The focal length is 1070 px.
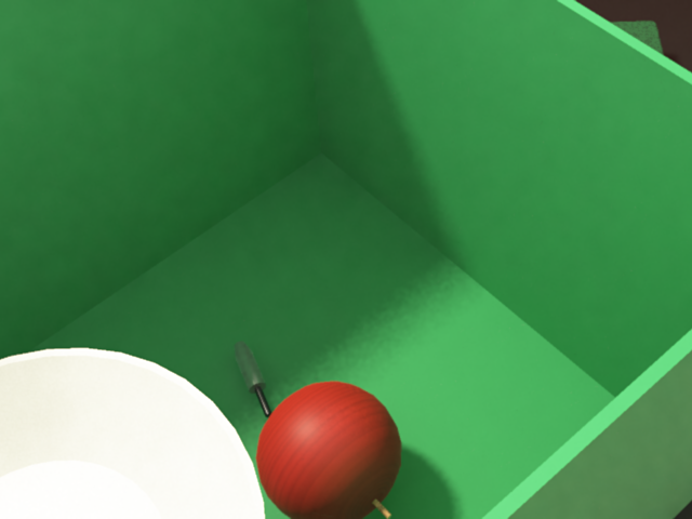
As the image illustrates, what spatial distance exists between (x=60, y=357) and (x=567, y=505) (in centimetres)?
20.7

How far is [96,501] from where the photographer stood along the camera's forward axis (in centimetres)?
40.5

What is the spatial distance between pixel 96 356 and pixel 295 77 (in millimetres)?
239

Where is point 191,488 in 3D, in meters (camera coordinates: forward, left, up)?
(0.395, 0.057, -0.085)

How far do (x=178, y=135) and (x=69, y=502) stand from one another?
22.3 centimetres

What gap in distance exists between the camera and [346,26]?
0.549 m

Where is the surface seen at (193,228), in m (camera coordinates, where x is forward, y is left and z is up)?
(0.620, 0.089, 0.018)

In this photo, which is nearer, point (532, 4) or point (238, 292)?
point (532, 4)

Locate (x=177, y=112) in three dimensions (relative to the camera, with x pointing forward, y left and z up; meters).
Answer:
(0.551, 0.087, 0.076)

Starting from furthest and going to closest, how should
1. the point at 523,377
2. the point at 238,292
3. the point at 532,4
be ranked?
the point at 238,292 > the point at 523,377 > the point at 532,4

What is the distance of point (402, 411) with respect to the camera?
0.553 m

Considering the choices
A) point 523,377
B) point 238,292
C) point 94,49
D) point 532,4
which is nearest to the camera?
point 532,4

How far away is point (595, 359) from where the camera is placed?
54.5 cm

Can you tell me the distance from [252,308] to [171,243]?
6.4 cm

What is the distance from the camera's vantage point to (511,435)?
1.777ft

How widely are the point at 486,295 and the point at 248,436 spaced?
0.153 meters

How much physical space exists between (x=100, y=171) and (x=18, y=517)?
0.195m

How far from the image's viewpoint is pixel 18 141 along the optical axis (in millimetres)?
489

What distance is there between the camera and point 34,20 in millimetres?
454

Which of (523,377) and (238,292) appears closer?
(523,377)

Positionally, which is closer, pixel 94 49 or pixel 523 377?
pixel 94 49

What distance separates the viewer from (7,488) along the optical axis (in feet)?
1.357

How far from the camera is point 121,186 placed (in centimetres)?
55.6
